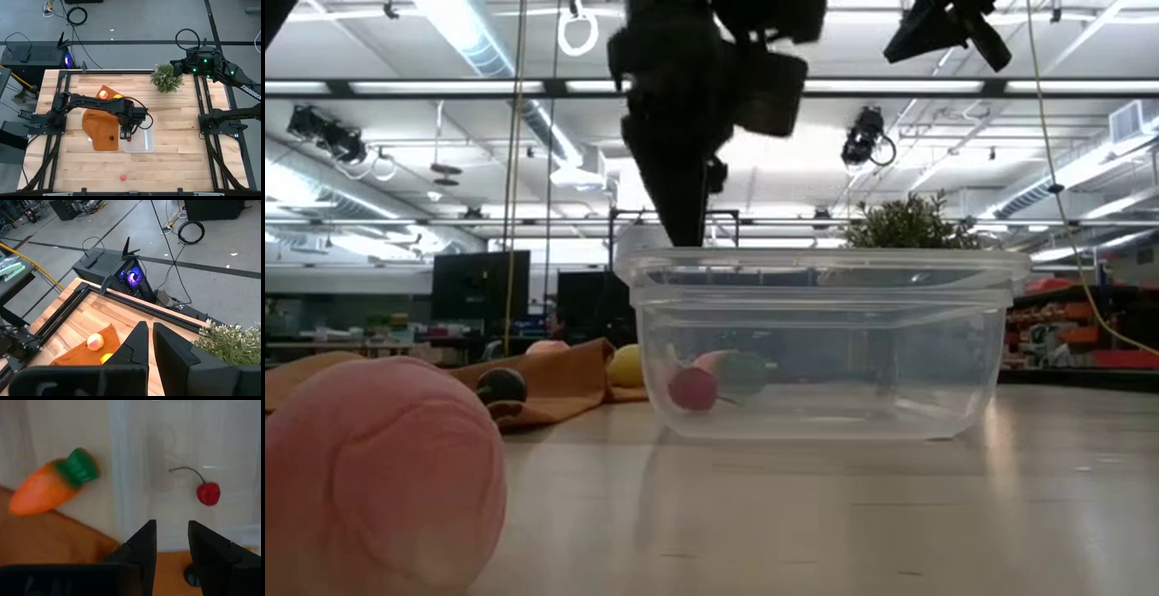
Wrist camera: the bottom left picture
Q: Compute the depth of the cherry at (208,493) in camera coordinates.
A) 17.4 cm
B) 30.5 cm
A: A)
Q: Figure out the length of the carrot at (50,489).
A) 8.6 cm
B) 3.9 cm
A: A)
Q: Tell me if the carrot at (50,489) would slide into a 5 cm opening without touching the sides.
A) Yes
B) No
A: A)
